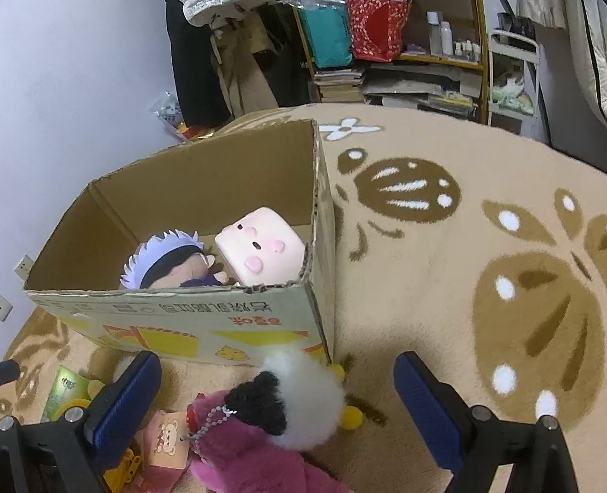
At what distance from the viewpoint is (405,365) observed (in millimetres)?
96

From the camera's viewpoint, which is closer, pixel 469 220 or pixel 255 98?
pixel 469 220

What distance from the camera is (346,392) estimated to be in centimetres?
17.0

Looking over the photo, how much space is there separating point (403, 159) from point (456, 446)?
325mm

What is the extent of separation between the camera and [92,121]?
2.647 ft

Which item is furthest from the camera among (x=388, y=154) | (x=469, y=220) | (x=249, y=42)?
(x=249, y=42)

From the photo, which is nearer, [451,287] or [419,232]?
[451,287]

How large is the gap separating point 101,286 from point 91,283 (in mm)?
17

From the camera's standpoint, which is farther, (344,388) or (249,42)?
(249,42)

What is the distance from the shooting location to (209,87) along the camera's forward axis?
37.33 inches

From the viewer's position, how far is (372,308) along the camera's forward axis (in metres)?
0.209

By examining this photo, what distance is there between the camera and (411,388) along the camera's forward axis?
0.087m

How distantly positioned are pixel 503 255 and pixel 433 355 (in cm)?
12.0

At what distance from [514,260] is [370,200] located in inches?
6.22

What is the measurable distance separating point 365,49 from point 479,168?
773mm

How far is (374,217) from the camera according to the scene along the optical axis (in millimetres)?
272

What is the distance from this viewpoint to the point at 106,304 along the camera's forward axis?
12.8cm

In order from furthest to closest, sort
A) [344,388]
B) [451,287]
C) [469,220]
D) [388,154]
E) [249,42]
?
1. [249,42]
2. [388,154]
3. [469,220]
4. [451,287]
5. [344,388]

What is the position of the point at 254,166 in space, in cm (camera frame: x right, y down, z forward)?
(-3.9, -6.7, 22.6)

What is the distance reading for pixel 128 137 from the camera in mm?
973

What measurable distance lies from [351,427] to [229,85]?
3.902ft

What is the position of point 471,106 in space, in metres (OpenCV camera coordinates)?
(0.643, -0.540, 0.846)

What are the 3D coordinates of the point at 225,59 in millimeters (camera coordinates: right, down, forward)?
(-277, -736, 897)
